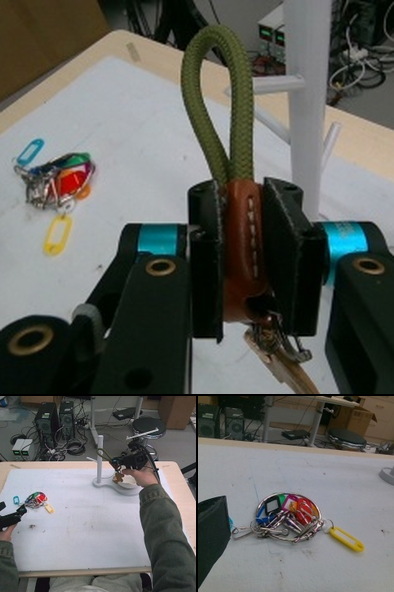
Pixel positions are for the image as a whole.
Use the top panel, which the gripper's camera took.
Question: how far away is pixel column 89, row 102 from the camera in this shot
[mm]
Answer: 531 mm.

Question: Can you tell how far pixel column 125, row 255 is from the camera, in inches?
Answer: 3.2 in.

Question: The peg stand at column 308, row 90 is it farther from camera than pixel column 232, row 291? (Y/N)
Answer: Y.

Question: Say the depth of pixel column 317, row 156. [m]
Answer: 0.229 m.

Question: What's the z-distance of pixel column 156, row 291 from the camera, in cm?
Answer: 6.2 cm.

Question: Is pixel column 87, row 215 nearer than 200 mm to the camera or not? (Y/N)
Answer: N.

